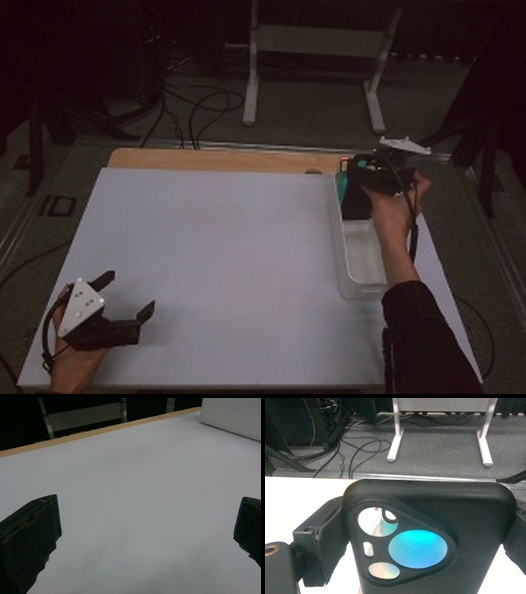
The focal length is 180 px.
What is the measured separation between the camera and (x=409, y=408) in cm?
147.5

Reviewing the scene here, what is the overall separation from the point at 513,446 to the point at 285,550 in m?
1.816

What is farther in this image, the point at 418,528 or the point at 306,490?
the point at 306,490

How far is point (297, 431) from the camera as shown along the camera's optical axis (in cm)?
144.6

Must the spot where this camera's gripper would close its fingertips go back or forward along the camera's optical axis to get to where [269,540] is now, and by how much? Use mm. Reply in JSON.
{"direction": "forward", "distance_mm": 183}

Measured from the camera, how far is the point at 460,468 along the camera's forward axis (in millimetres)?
1341

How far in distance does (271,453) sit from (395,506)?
1.565 m

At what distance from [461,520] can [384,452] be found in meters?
1.524

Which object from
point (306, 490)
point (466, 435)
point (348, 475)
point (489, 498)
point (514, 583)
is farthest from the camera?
point (466, 435)

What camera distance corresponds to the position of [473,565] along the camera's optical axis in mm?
86

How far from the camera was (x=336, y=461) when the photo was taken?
1515 mm

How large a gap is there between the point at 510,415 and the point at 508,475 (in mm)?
967

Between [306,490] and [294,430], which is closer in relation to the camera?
[306,490]

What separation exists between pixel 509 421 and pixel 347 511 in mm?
2167

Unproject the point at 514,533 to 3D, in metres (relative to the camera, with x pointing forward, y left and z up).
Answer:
(0.075, -0.052, -0.016)

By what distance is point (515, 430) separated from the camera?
1.616 m

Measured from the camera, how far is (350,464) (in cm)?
147.4

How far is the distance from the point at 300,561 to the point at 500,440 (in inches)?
72.74

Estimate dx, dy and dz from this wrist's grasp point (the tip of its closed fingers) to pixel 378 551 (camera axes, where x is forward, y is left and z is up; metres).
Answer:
(-0.025, 0.023, -0.021)

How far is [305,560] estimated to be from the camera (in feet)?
0.225

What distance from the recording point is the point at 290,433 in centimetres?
144.3

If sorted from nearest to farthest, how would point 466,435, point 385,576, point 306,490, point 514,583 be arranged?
point 385,576
point 514,583
point 306,490
point 466,435

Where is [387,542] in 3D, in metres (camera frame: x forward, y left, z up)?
(0.083, 0.003, -0.022)

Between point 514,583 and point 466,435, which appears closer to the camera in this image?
point 514,583

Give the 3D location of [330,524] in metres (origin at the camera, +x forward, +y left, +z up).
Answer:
(0.073, 0.026, -0.011)

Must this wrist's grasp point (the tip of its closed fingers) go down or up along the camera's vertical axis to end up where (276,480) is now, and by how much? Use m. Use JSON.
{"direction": "up", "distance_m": 0.044}

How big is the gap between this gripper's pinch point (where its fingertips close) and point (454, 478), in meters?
1.247
